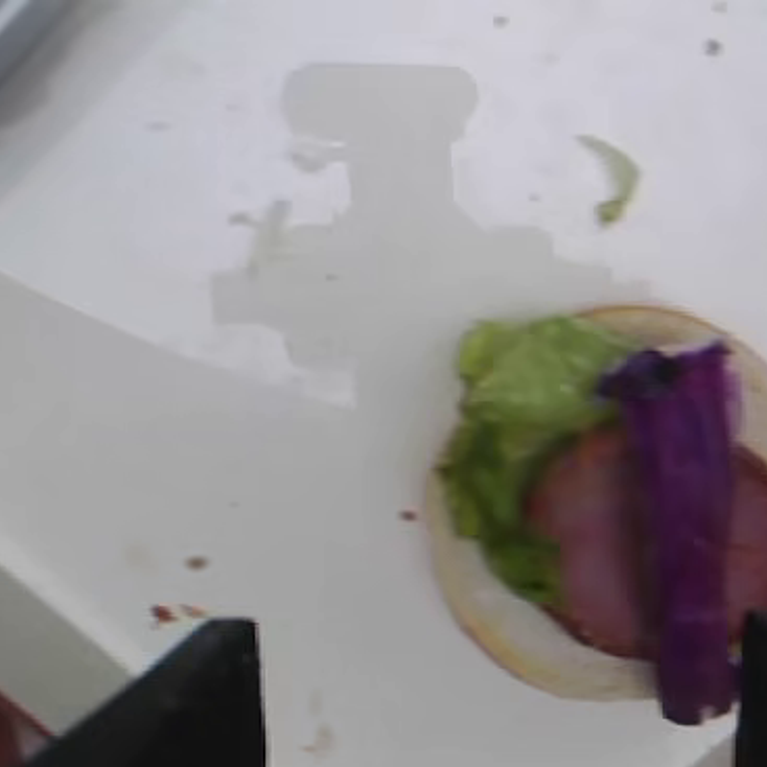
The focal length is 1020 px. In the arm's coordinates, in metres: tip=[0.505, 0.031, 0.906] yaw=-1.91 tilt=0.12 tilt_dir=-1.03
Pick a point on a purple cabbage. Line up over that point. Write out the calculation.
Purple cabbage: pixel (676, 398)
Spot straight below the gripper: (466, 494)
Gap right in the image ≈ 0.040 m
Gap up in the image ≈ 0.017 m
Image right, in the arm's axes = (cos(yaw), sin(yaw)) = (cos(-1.91), sin(-1.91)) = (-0.333, -0.943)
Image up, in the arm's axes = (-sin(yaw), cos(yaw)) = (0.943, -0.333)
Move = gap right · image right + gap up · image up = 0.040 · (-0.333, -0.943) + 0.017 · (0.943, -0.333) = (0.003, -0.043) m
New position = tip + move = (0.505, 0.031) + (0.003, -0.043) = (0.508, -0.012) m
Distance to move = √(0.003² + (-0.043)²) = 0.043 m
Lined up before moving (within 0.02 m)? 0.043 ≥ 0.02, so no
